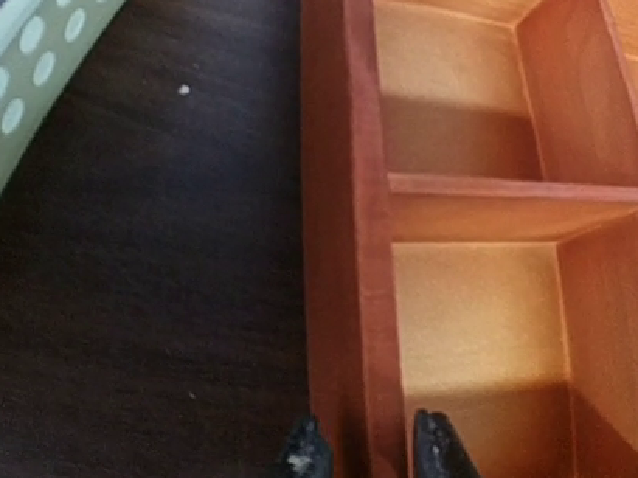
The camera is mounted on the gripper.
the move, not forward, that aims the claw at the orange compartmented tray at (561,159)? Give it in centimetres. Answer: 6.2 cm right, then 2.0 cm up
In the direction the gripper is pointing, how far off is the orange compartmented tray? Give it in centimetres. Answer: 8.9 cm
